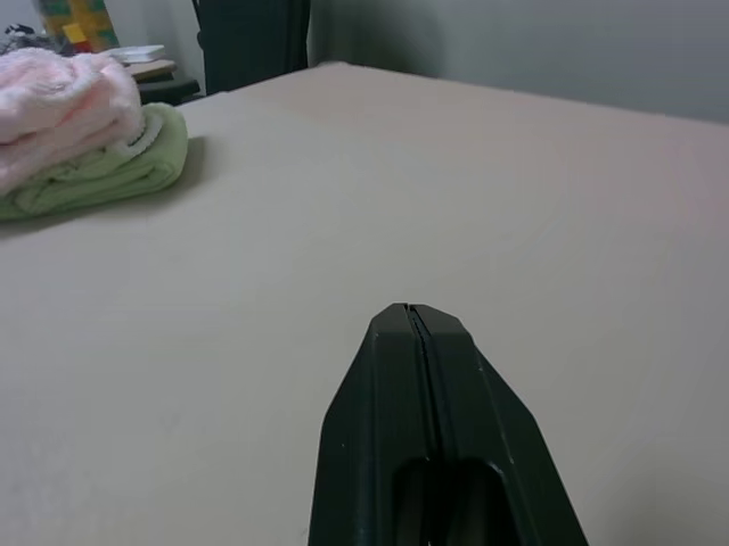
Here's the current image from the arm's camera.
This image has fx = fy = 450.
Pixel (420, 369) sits 68 mm from the camera.
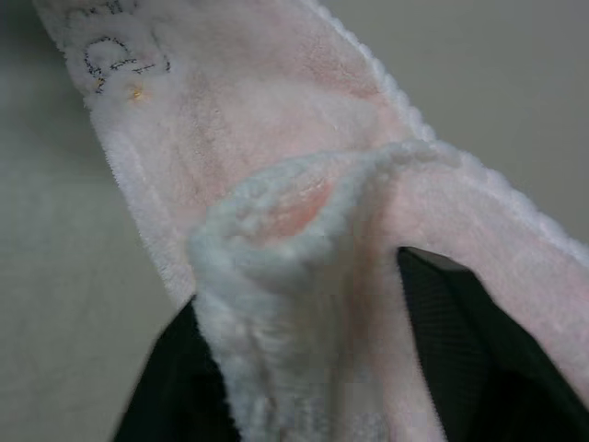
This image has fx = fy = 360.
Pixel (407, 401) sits 88 mm from the camera.
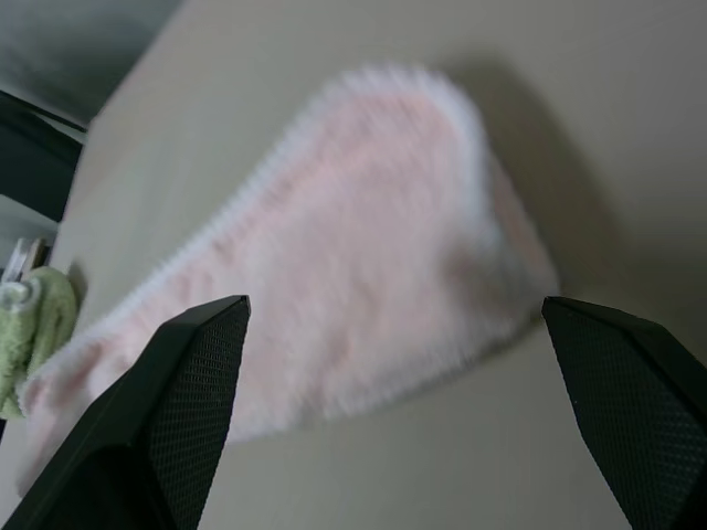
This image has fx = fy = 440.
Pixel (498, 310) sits 120 mm from the camera.
